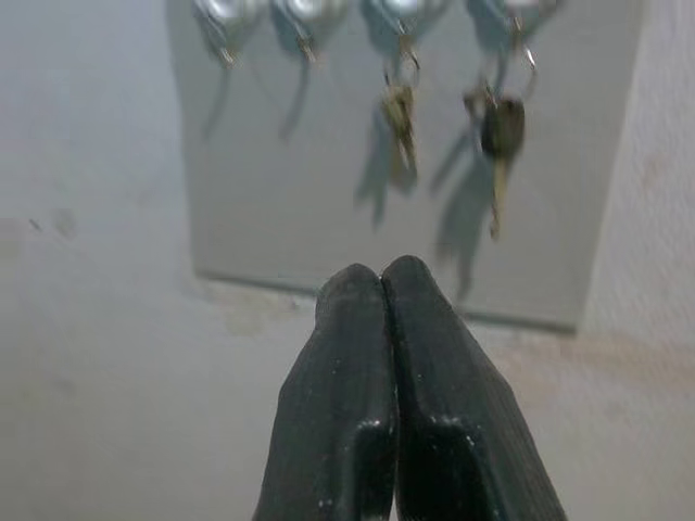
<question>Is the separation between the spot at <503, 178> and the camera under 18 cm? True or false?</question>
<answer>false</answer>
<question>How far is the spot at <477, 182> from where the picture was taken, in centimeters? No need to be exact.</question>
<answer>Estimated at 27 cm.</answer>
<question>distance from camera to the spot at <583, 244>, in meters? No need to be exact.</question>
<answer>Somewhere near 0.26 m.</answer>
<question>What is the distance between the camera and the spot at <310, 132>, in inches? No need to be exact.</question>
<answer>I'd say 12 in.</answer>
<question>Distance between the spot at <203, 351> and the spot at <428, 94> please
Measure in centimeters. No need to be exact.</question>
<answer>Best guess: 30 cm.</answer>
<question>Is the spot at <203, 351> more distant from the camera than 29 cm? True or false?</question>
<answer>true</answer>
